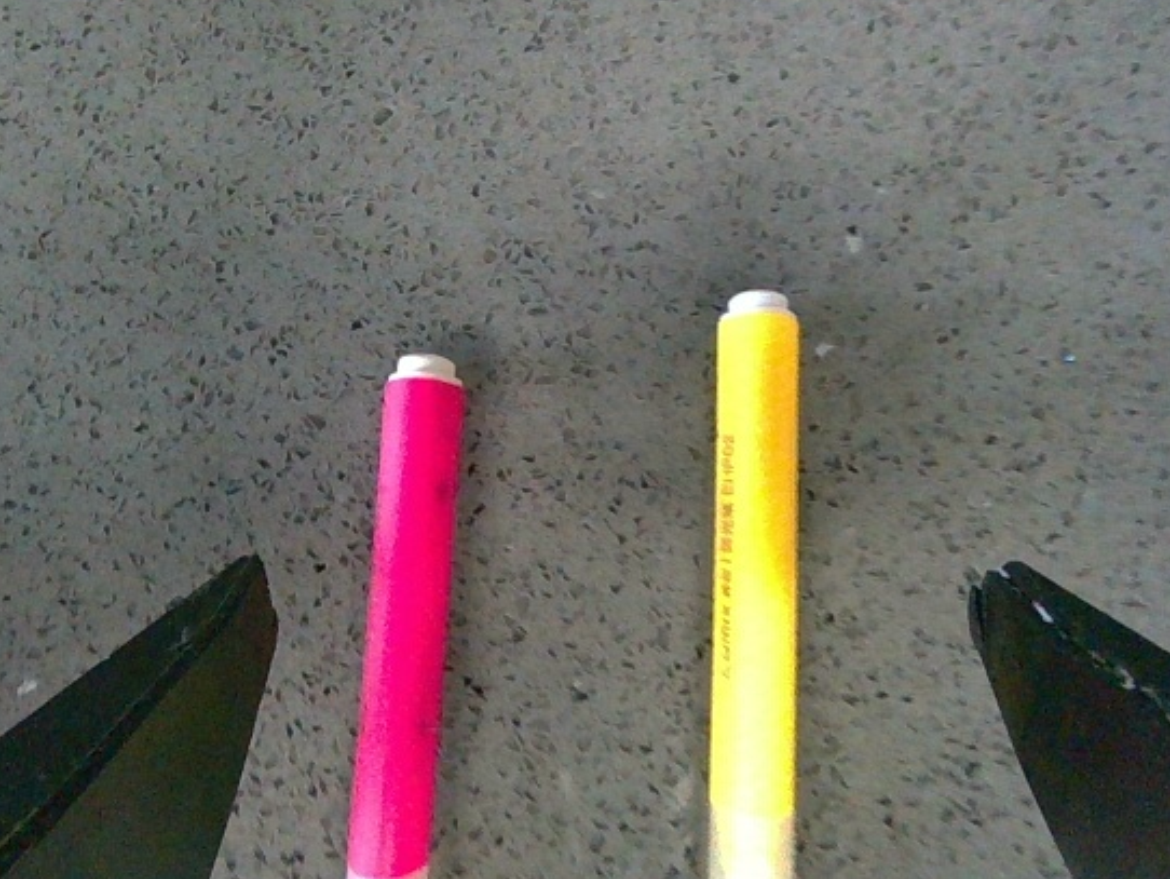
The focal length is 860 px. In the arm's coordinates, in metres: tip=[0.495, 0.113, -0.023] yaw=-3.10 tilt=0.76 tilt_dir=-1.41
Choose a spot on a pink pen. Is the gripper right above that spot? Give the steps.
Pink pen: at (424, 398)
Spot straight below the gripper: (616, 590)
Error right in the picture ≈ -0.035 m
Error up in the picture ≈ 0.033 m
Picture right, in the arm's axes = (cos(yaw), sin(yaw)) = (cos(-3.10), sin(-3.10)) = (-0.999, -0.042)
Picture up, in the arm's axes = (-sin(yaw), cos(yaw)) = (0.042, -0.999)
Move = error right * picture right + error up * picture up = -0.035 * (-0.999, -0.042) + 0.033 * (0.042, -0.999) = (0.036, -0.031) m
Target = tip + move = (0.495, 0.113) + (0.036, -0.031) = (0.531, 0.082) m
Distance to move = sqrt(0.036^2 + (-0.031)^2) = 0.048 m
Lined up (within 0.02 m)? 0.048 >= 0.02, so no
